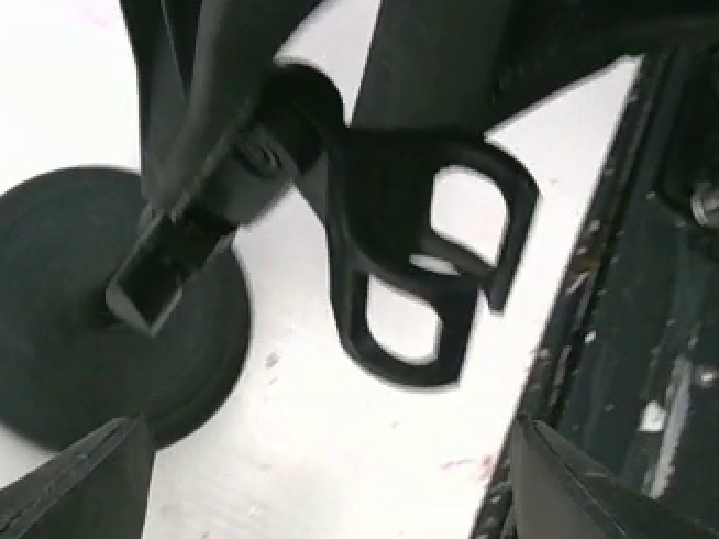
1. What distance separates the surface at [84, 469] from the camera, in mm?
Relative to the camera, the surface at [84, 469] sits at a depth of 117 millimetres.
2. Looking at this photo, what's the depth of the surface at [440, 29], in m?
The surface at [440, 29] appears at a camera distance of 0.176 metres.
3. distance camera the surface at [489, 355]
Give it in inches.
From the lens, the surface at [489, 355] is about 16.2 inches away.
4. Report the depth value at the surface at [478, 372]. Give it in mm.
The camera sees the surface at [478, 372] at a depth of 405 millimetres.
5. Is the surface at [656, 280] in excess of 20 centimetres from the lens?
Yes
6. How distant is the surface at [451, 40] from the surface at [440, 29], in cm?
The Euclidean distance from the surface at [440, 29] to the surface at [451, 40] measures 0.4 centimetres.
